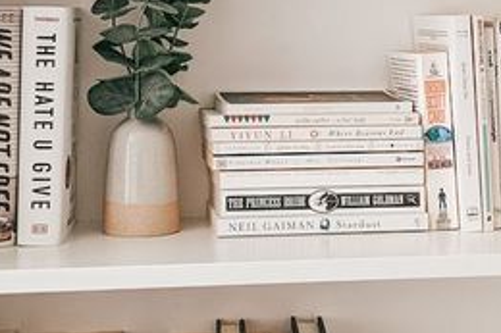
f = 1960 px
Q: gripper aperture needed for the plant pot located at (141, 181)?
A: 0.07 meters.
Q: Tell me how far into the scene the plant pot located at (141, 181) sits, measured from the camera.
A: 1.84 meters.
